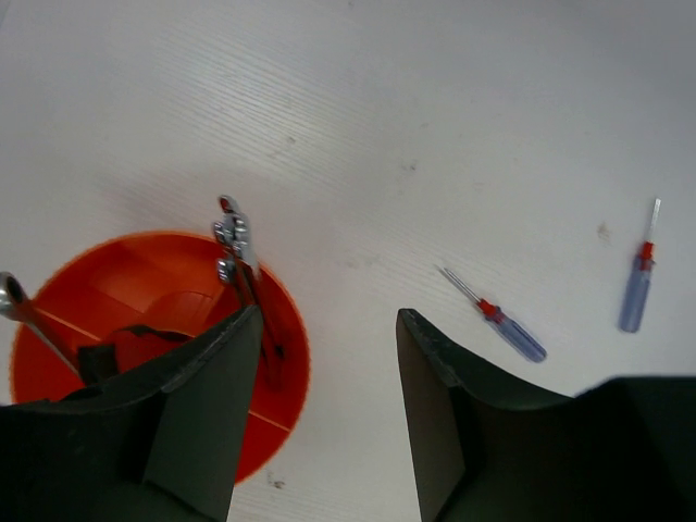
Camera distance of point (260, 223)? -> 313 millimetres
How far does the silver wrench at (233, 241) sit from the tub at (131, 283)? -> 119 millimetres
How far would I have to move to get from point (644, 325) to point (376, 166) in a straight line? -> 303 millimetres
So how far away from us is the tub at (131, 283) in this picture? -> 269 millimetres
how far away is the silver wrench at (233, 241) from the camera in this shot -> 190 millimetres
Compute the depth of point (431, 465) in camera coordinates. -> 95 millimetres
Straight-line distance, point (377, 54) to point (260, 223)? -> 154 millimetres
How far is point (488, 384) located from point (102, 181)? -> 293 millimetres
